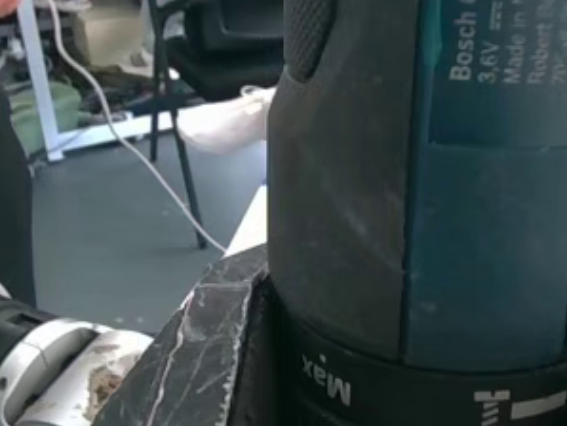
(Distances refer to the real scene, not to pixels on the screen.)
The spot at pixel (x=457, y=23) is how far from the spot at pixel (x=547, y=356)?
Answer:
I get 1.2 inches.
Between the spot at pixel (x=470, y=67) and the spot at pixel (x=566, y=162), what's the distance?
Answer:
Approximately 0.5 inches.
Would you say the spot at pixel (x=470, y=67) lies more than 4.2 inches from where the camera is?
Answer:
no
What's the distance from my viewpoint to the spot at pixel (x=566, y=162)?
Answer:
2.4 inches or so.
